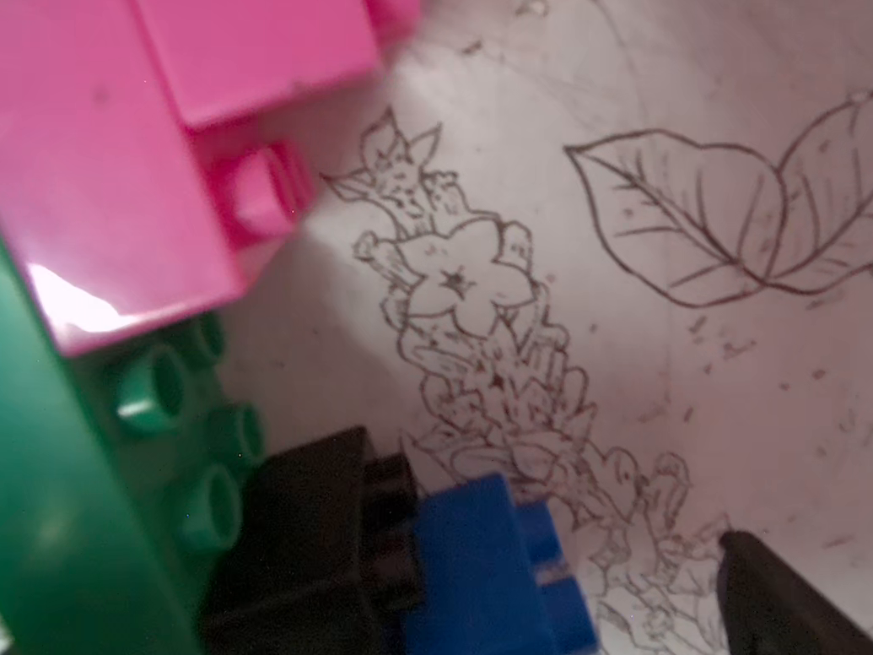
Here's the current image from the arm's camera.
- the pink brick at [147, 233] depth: 56 mm.
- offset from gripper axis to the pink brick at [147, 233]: Left by 29 mm / up by 64 mm.
